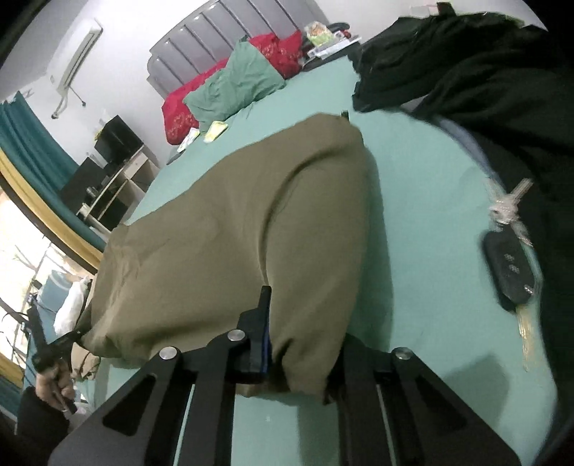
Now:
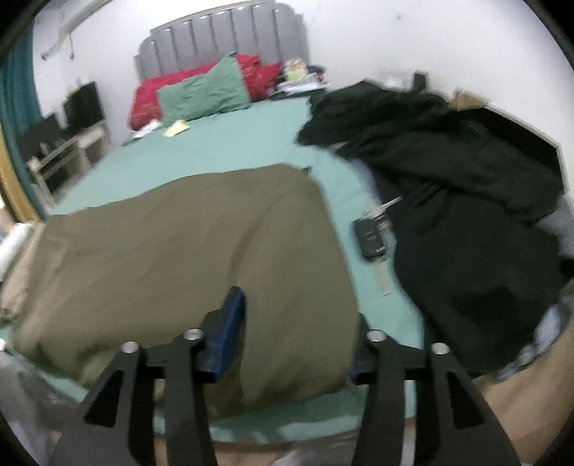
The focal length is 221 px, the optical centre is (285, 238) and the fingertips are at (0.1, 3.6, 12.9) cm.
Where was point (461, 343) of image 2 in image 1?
out of view
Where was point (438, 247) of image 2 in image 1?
out of view
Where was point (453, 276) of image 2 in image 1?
out of view
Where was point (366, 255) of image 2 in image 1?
[509, 297]
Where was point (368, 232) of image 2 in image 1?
[509, 257]
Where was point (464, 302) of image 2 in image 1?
out of view
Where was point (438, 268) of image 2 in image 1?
out of view
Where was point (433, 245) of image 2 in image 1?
out of view
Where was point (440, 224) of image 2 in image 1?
out of view
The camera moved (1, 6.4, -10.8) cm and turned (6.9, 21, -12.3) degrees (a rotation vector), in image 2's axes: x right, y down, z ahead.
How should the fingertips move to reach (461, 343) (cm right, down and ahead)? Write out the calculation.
Match in image 1: out of view, so can't triangulate
Estimated depth ≈ 13.6 cm
Right of the camera ≈ 16.1 cm
Down from the camera ≈ 9.6 cm
From the fingertips = (right, down, depth) - fingertips = (16.1, 9.6, 13.6) - (0.1, 3.6, 12.9) = (16.0, 6.0, 0.7) cm
Would the fingertips close on that exact spot? no
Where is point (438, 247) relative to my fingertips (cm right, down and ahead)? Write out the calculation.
Match in image 1: out of view, so can't triangulate
Estimated depth ≈ 21.2 cm
Right of the camera ≈ 17.8 cm
Down from the camera ≈ 1.1 cm
From the fingertips = (right, down, depth) - fingertips = (17.8, 1.1, 21.2) - (0.1, 3.6, 12.9) = (17.7, -2.5, 8.3) cm
Would the fingertips close on that exact spot? no
